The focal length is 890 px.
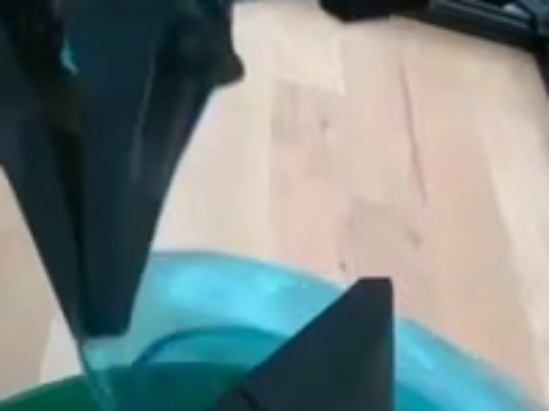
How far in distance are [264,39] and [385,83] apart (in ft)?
0.276

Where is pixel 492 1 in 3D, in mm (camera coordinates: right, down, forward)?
(173, -161, 681)

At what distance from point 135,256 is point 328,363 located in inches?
5.54

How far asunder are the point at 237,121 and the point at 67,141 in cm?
30.1

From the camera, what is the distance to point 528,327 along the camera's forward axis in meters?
0.462

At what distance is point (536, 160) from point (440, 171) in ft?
0.261

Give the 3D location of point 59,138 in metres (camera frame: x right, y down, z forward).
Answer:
(-0.049, -0.016, 0.216)

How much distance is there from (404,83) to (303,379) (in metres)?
0.530

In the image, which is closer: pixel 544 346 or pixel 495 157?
pixel 544 346

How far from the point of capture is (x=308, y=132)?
0.528 metres

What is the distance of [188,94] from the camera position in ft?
0.728

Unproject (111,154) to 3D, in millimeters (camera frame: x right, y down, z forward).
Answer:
(-36, -12, 210)

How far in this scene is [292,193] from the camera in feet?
1.599

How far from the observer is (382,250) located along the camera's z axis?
475 mm

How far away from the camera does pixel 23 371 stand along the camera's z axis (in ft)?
1.222

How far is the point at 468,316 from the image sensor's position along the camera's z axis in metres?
0.458

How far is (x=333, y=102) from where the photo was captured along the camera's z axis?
21.81 inches

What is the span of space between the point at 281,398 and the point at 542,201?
19.57 inches

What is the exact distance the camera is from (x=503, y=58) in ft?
2.140
